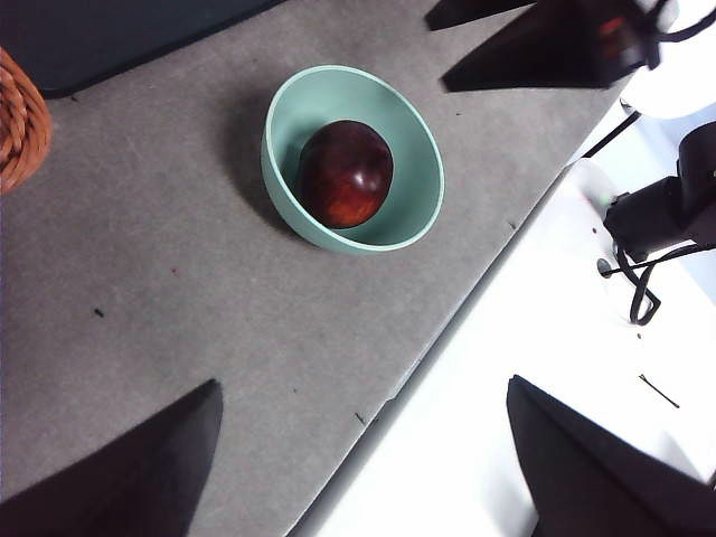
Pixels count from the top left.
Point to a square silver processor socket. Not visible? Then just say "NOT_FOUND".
NOT_FOUND
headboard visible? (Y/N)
N
What's the depth to point [223, 264] in cm?
approximately 29.9 cm
What's the depth of the plum in this frame in cm? Not visible? Then just say "NOT_FOUND".
approximately 29.5 cm
